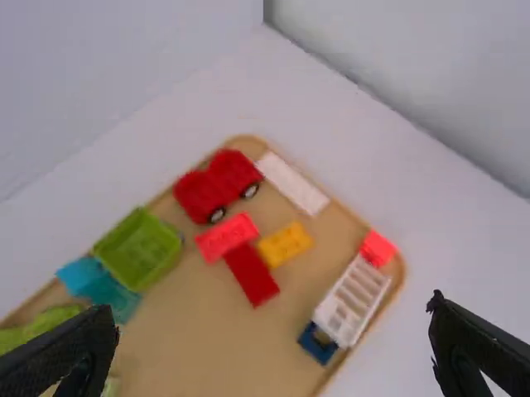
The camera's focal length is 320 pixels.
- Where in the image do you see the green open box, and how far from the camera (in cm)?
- column 139, row 249, 33.9 centimetres
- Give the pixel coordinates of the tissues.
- This photo doesn't show any tissues.
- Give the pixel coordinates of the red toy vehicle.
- column 217, row 184
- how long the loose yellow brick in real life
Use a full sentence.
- The longest side of the loose yellow brick is approximately 5.4 centimetres.
